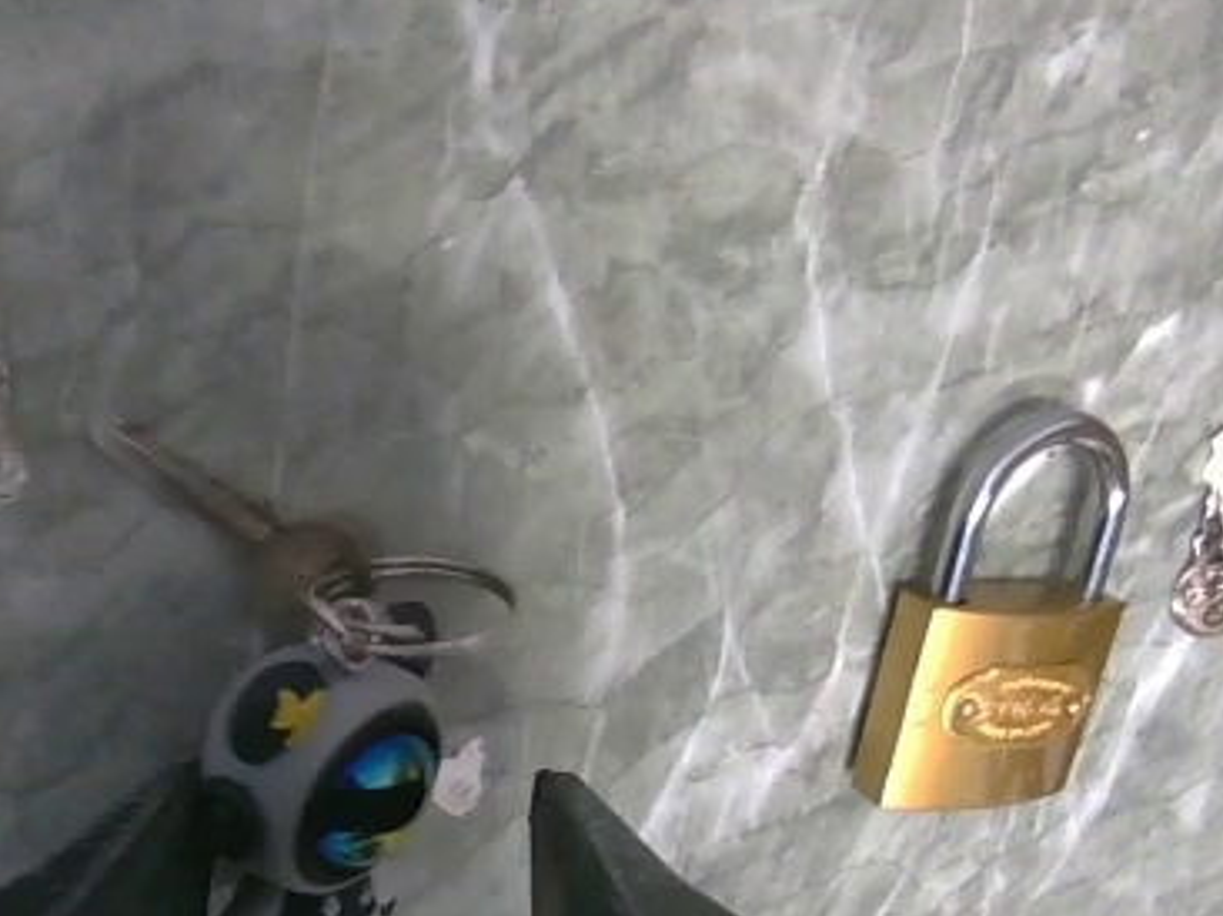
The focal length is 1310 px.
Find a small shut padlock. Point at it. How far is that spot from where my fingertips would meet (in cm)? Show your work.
Where the fingertips would meet: pixel (367, 792), depth ≈ 14.9 cm
Small shut padlock: pixel (994, 663), depth ≈ 18.0 cm
Ahead = object depth - fingertip depth = 18.0 - 14.9 = 3.1 cm
Right of the fingertips ≈ 8.5 cm
Down from the fingertips ≈ -1.4 cm
Straight-line distance = √(ahead² + right² + down²) = √(3.1² + 8.5² + (-1.4)²) = 9.2 cm
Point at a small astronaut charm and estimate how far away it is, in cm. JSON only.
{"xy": [309, 847], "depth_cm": 13.6}
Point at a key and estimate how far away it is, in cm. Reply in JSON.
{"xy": [218, 503], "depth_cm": 14.0}
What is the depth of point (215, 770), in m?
0.139
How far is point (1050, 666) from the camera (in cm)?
18.4
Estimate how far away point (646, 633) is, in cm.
17.0
